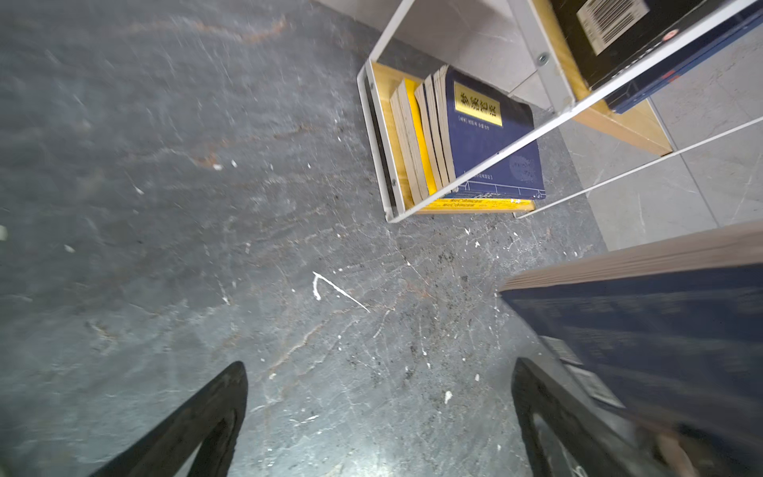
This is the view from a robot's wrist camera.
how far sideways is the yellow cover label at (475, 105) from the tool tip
0.116m to the right.
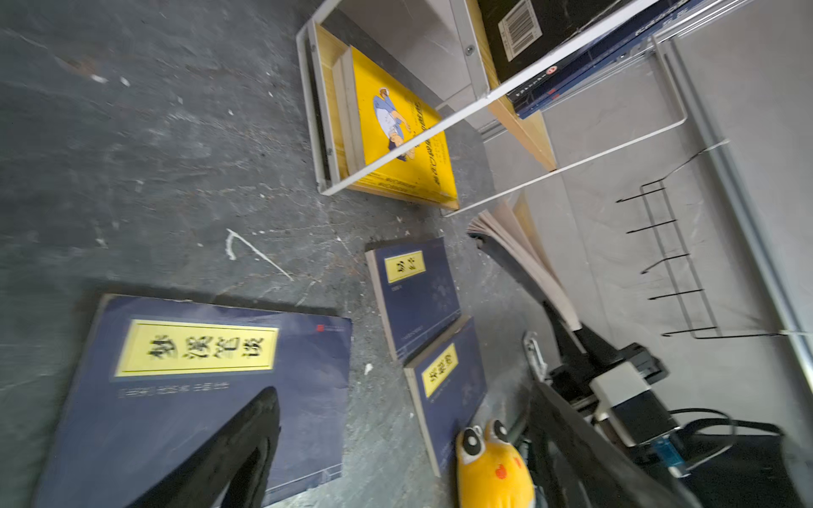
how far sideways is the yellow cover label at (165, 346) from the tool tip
0.153m to the left.
